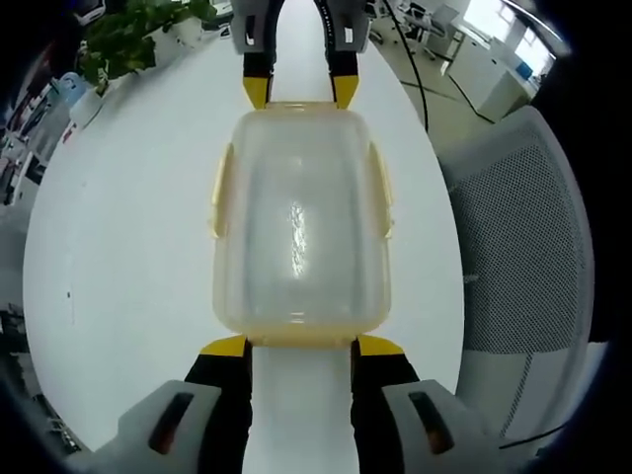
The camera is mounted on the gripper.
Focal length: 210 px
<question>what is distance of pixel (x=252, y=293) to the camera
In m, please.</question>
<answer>0.172 m</answer>
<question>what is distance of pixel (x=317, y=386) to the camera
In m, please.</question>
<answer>0.161 m</answer>
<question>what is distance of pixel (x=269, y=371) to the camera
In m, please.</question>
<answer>0.164 m</answer>
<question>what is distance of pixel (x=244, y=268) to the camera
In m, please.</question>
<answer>0.179 m</answer>
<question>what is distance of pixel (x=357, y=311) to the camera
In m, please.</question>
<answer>0.174 m</answer>
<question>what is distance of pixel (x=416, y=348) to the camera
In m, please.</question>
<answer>0.172 m</answer>
